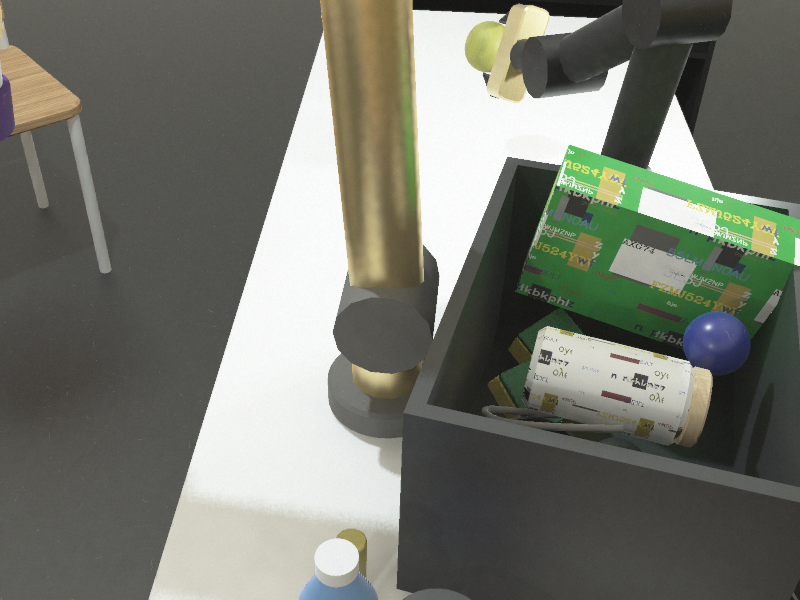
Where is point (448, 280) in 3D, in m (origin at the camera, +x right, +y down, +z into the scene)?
(0.062, -0.025, 1.170)

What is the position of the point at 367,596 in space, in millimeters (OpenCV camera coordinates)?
(-23, 207, 642)

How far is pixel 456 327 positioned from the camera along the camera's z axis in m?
0.76

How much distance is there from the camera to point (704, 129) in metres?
2.99

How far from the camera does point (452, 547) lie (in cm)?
75.5

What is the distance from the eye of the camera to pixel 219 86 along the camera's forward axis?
10.347 ft

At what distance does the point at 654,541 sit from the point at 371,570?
0.875 feet

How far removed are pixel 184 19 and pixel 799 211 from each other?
123.82 inches

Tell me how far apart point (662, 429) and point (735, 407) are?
0.840ft

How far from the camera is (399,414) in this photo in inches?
36.76

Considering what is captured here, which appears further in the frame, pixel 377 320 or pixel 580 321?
pixel 580 321

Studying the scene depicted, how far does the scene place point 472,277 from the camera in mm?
809

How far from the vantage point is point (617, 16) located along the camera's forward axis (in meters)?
0.94

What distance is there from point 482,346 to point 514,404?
0.12 meters

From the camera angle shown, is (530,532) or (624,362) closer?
(530,532)

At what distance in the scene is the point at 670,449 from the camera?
3.108 feet

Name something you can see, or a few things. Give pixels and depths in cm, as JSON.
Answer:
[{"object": "box", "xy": [655, 250], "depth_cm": 87.2}]

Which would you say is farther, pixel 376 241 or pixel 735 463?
pixel 735 463
